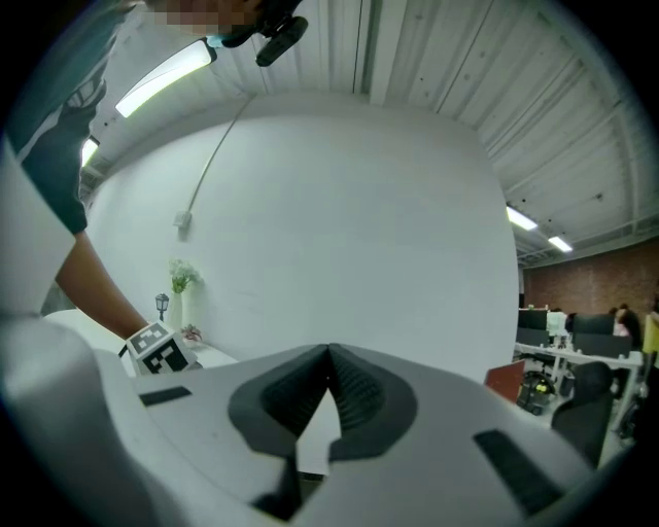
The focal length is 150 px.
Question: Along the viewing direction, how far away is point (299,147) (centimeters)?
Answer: 71.3 centimeters

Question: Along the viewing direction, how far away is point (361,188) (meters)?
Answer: 0.671 meters

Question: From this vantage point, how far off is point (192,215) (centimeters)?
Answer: 65.8 centimeters

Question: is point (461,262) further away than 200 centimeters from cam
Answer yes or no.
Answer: No

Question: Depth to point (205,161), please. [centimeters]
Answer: 71.8 centimeters

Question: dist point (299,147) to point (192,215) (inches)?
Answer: 27.4 inches

